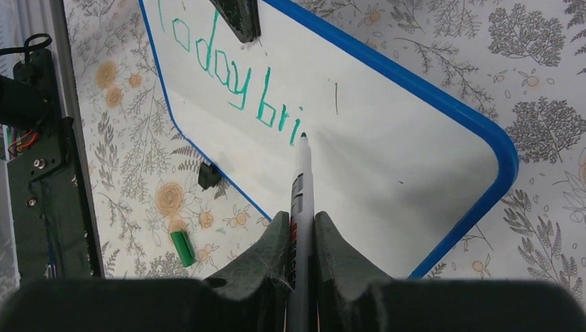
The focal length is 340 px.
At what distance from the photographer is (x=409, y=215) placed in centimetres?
18.7

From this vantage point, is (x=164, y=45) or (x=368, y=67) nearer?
(x=368, y=67)

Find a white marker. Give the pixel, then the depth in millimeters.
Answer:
(299, 189), 155 millimeters

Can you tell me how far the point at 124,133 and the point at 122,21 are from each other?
6.60 inches

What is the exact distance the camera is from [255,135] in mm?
267

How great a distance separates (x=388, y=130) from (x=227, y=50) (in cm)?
12.6

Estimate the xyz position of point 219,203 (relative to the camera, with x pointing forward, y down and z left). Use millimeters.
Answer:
(382, 42, 81)

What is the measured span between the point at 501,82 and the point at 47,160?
55.7 centimetres

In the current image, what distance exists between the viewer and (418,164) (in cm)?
16.4

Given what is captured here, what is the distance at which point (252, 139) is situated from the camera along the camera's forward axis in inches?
10.86

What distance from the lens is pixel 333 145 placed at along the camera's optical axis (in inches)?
7.97

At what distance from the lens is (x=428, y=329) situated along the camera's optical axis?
30 millimetres

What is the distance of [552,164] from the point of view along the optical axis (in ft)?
0.915

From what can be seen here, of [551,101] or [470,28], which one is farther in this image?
[470,28]

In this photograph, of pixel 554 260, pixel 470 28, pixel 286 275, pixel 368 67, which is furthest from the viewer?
pixel 470 28

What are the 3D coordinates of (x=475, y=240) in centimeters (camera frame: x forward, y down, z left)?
(28.7, 6.5, -15.9)

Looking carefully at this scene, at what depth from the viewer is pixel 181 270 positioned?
1.253 ft

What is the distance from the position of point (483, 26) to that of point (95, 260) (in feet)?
1.673
